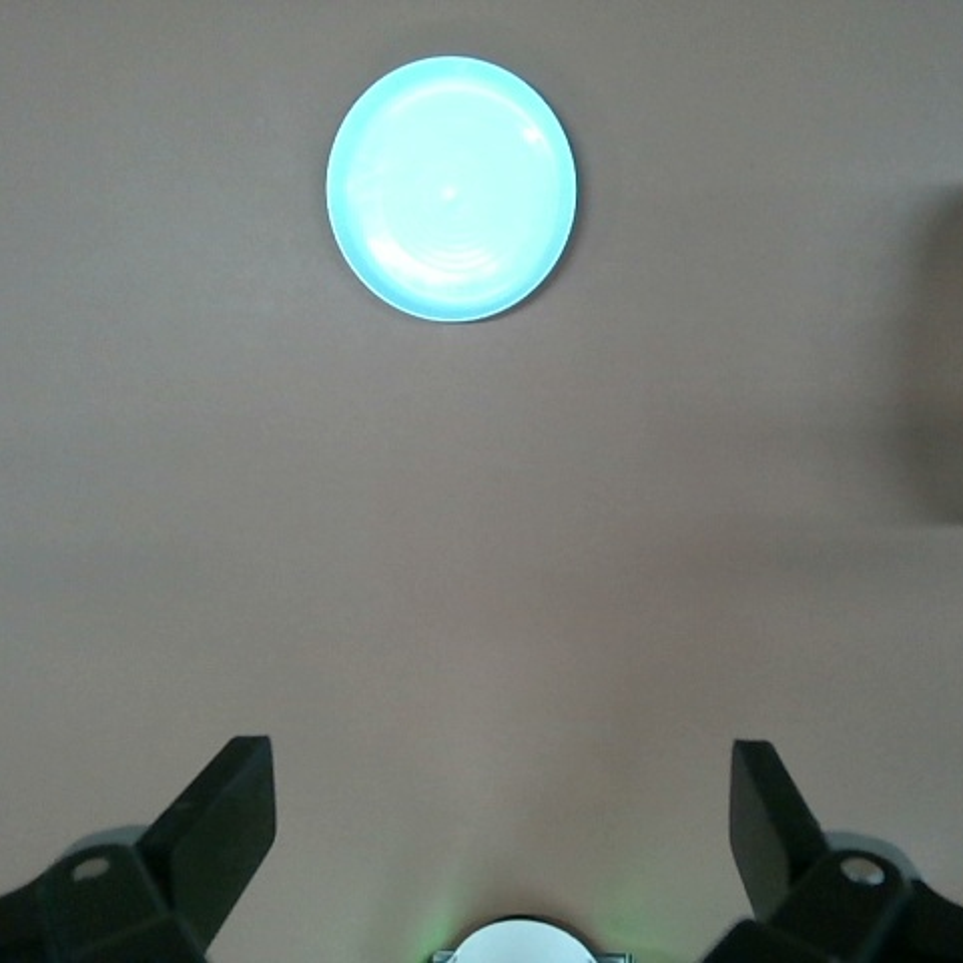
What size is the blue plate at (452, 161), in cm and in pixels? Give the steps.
Actual span ≈ 18.5 cm
Edges: (452, 57), (452, 319)
Apparent span = 319 − 57 = 262 px
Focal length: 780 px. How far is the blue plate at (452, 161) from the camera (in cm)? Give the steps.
Depth = focal length × actual span ÷ apparent span = 780 × 18.5 ÷ 262 = 55.1 cm
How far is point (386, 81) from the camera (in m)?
0.56
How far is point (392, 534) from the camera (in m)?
0.65
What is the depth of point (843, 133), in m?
0.56
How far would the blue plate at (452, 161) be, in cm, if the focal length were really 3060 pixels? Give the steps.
Depth = focal length × actual span ÷ apparent span = 3060 × 18.5 ÷ 262 = 216.1 cm
